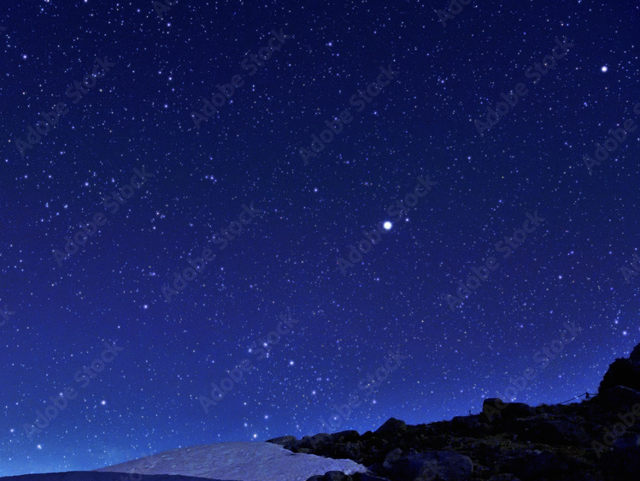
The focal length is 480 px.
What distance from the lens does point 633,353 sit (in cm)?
1176

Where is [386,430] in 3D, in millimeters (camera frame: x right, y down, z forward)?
(1418, 4119, 10333)

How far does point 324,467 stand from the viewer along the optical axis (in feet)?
28.9

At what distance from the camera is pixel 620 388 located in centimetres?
1020

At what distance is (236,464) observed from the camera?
9.31m

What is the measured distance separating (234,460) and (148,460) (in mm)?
1827

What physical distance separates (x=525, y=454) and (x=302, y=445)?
186 inches

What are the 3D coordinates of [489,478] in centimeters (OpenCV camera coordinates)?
(258, 368, 743)

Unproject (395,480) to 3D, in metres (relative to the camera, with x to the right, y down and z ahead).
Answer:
(1.22, 3.96, 7.84)

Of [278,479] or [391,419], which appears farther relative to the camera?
[391,419]

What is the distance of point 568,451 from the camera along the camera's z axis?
7.88 m

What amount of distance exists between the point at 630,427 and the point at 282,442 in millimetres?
6786

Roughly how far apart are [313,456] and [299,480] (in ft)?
3.57

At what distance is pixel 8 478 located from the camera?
8.14m

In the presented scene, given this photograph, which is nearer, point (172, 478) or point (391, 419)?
point (172, 478)

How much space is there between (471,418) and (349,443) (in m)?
2.65

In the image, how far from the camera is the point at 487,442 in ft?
28.5

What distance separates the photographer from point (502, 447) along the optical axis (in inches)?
331

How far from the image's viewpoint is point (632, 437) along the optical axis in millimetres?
7099

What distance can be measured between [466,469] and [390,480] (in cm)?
121
